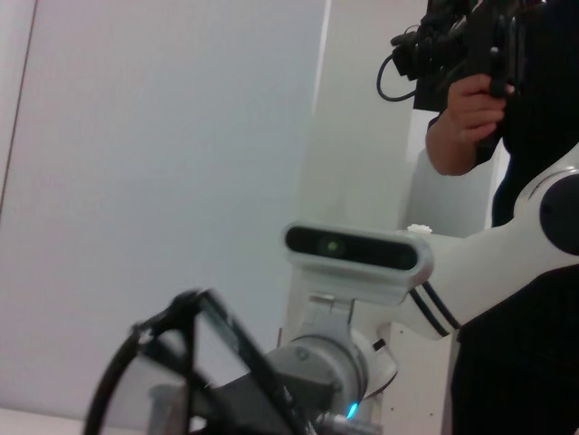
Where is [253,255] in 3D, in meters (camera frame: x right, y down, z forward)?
(-0.040, 0.047, 0.734)

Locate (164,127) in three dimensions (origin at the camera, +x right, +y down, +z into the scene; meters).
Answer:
(-0.162, -0.125, 0.749)

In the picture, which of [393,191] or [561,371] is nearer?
[561,371]

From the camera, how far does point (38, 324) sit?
0.730 meters

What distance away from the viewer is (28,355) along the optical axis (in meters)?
0.728

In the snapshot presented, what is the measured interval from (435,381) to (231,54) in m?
1.367

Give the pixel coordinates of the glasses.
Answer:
(194, 303)

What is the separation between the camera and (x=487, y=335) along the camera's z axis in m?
0.952

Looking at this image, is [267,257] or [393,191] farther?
[393,191]

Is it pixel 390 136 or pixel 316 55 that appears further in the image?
pixel 390 136

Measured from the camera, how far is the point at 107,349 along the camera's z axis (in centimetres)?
72.7

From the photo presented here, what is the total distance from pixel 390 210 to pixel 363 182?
0.131 meters

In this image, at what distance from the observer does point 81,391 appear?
72.4 centimetres

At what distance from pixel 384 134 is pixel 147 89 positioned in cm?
123.7

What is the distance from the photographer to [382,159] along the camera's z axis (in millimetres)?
1859

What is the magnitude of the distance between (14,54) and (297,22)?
0.377 m

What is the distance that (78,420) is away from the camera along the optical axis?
71.5 cm

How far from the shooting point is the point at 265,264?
733mm

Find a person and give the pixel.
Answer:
(469,100)
